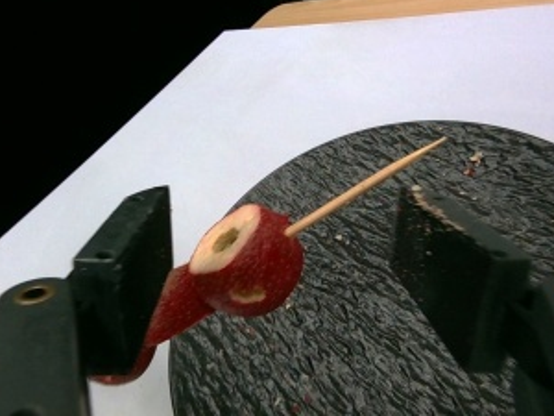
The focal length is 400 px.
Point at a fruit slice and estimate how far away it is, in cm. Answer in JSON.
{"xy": [246, 257], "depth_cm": 10.8}
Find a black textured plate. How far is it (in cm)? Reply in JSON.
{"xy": [344, 355], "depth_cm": 17.4}
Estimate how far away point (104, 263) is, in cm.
7.0
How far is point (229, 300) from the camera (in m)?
0.111
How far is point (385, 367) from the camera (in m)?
0.163
